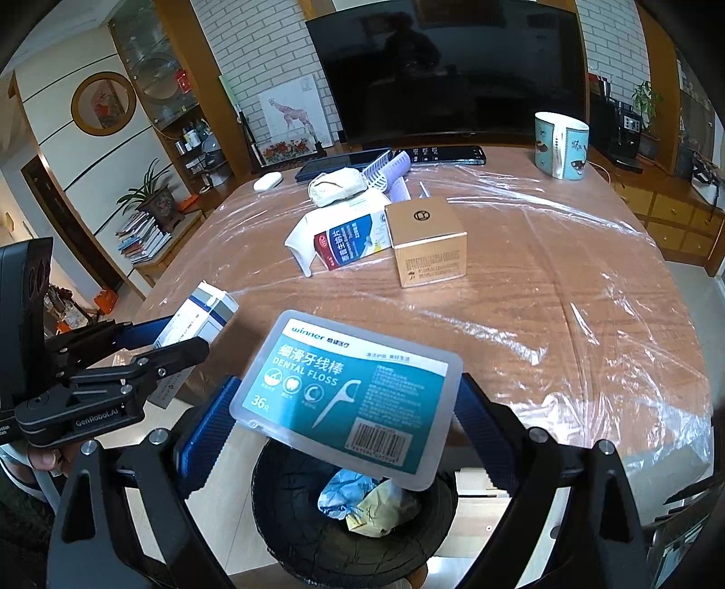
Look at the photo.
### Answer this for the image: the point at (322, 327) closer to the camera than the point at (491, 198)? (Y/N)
Y.

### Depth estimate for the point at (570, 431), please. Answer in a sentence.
From the viewpoint of this photo, the point at (570, 431) is 11.4cm away.

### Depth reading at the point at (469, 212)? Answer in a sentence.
The point at (469, 212) has a depth from the camera of 26.6cm.

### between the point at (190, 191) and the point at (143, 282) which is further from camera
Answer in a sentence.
In this photo, of the point at (190, 191) and the point at (143, 282), the more distant one is the point at (190, 191).

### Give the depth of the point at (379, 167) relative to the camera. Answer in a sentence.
Judging by eye, the point at (379, 167) is 34.5cm from the camera.

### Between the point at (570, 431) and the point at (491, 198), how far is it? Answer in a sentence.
The 3D distance between the point at (491, 198) and the point at (570, 431) comes to 25.5cm.

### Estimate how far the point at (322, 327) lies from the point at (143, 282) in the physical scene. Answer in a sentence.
Measured point to point, the point at (143, 282) and the point at (322, 327) are 190.8cm apart.

